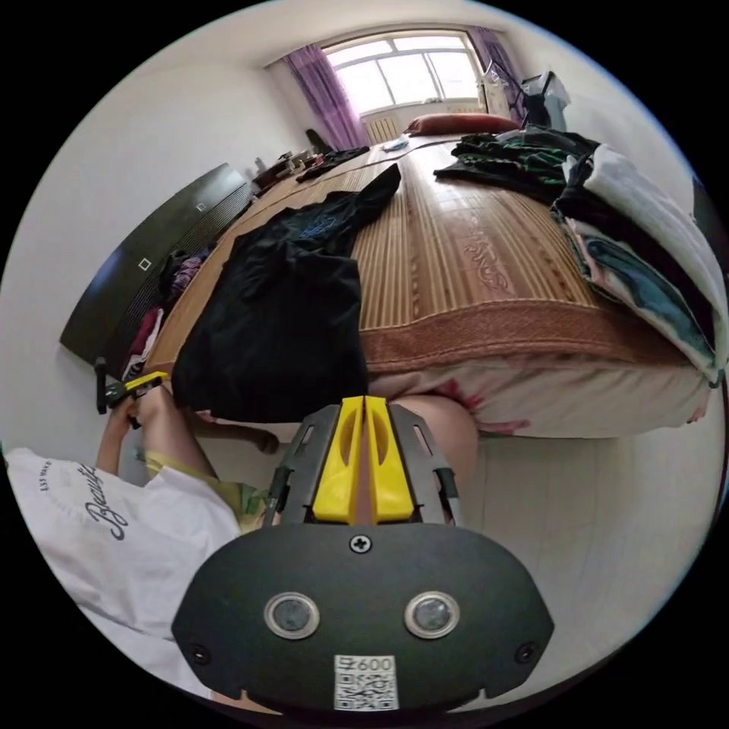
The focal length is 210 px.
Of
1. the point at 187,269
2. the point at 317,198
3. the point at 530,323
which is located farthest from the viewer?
the point at 187,269

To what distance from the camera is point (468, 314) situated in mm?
247

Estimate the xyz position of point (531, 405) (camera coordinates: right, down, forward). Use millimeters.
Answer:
(236, 45, 240)

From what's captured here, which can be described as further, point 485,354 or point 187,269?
point 187,269

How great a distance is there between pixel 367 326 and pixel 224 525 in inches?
19.30

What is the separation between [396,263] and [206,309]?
691mm

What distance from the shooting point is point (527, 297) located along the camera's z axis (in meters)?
0.218

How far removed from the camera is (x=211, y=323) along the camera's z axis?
20.77 inches

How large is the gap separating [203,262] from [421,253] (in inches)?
61.44

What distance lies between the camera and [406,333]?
0.980ft

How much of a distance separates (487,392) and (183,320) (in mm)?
1152

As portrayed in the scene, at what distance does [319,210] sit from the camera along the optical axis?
2.147ft

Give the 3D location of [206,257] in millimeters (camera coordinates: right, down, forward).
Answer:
(-1149, -842, 1170)

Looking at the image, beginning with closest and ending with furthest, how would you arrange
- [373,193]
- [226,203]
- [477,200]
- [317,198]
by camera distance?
1. [477,200]
2. [373,193]
3. [317,198]
4. [226,203]

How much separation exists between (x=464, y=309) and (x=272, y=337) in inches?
13.65

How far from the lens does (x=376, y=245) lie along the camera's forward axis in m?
0.434

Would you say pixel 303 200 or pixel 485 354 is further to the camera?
pixel 303 200

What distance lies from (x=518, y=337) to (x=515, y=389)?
2.95 inches

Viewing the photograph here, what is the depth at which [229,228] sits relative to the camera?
1.419 metres

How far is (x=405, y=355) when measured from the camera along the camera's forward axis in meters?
0.286

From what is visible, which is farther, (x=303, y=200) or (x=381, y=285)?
(x=303, y=200)

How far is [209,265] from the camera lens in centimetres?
100.5

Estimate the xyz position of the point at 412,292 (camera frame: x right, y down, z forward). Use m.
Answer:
(0.081, -0.131, 0.328)
